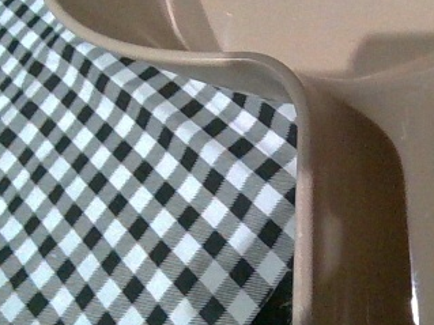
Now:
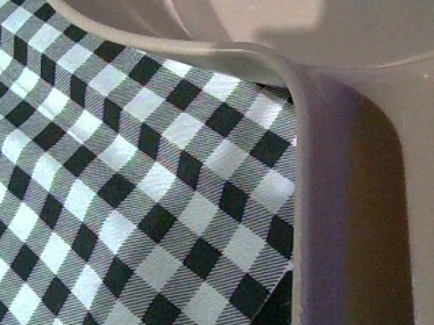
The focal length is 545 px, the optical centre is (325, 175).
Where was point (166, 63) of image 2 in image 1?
hidden
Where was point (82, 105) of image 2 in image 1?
[269, 126]
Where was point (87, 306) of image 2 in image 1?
[271, 283]
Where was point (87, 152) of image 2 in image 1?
[273, 164]
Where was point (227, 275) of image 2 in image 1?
hidden
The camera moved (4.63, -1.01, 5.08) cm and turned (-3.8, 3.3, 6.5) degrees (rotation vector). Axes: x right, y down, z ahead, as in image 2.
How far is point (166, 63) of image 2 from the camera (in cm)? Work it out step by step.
Match in image 1: hidden, so can't triangulate
Depth ≈ 19.6 cm
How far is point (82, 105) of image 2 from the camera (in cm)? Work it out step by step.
Match in image 1: (269, 126)
Lens distortion: small
Corrected for the turn = (269, 126) rotated by (3.8, -3.3, -6.5) degrees = (229, 97)
Disparity in x = 229 − 82 = 147 px
Pixels from centre = 229 − 325 = -96 px
Depth = (focal length × move right − pixels from centre × move ahead) / disparity = (545 × 4.63 − (-96) × 5.08) / 147 = (2523.35 − (-487.68)) / 147 = 3011.03 / 147 = 20.5 cm
